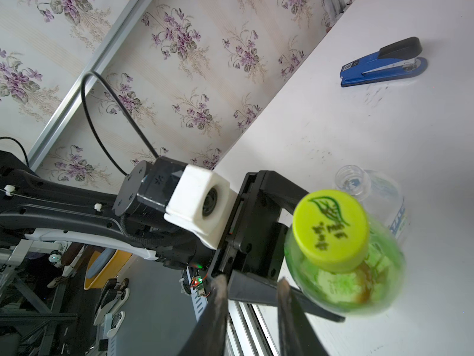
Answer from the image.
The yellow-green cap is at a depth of 7.8 centimeters.
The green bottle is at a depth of 7.2 centimeters.
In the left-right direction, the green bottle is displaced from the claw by 3.4 centimeters to the right.
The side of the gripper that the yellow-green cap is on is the right.
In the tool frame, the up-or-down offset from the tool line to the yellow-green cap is 3.7 centimeters up.
